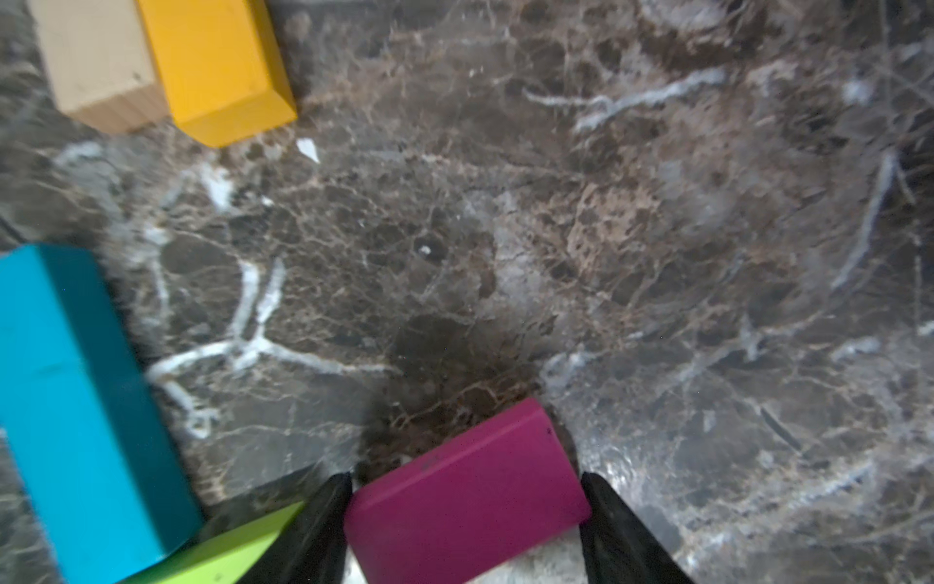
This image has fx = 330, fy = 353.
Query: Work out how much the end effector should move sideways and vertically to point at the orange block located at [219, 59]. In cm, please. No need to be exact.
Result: Shift it 7 cm to the left and 10 cm up.
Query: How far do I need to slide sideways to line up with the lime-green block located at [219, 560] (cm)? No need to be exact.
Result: Looks like 7 cm to the left.
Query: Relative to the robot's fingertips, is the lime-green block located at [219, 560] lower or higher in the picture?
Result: In the picture, the lime-green block located at [219, 560] appears lower than the robot's fingertips.
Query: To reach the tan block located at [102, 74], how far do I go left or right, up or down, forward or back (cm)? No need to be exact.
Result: About 10 cm to the left, 10 cm up and 4 cm forward.
